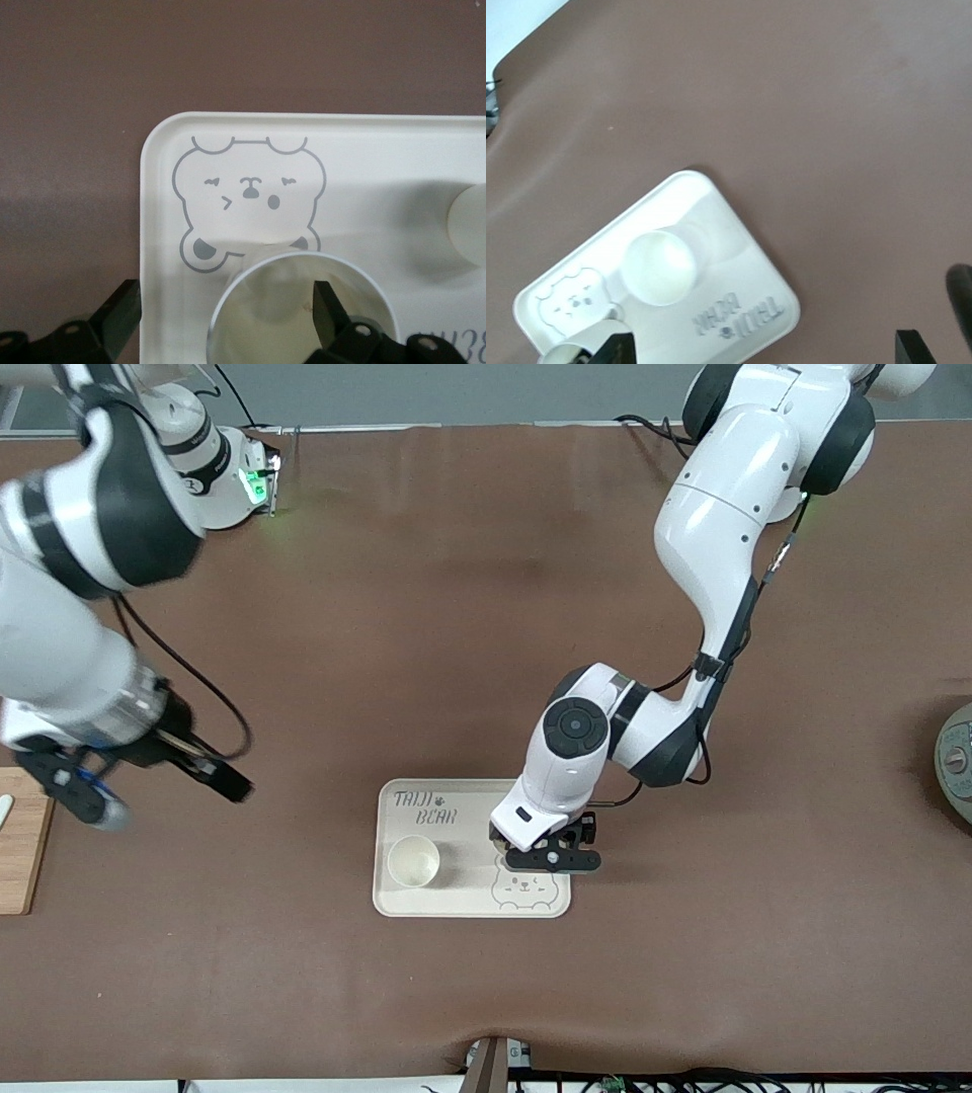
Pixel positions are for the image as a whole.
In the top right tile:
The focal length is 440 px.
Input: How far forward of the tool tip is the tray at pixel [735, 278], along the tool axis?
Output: Approx. 33.4 cm.
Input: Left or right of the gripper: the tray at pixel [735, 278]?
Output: Left.
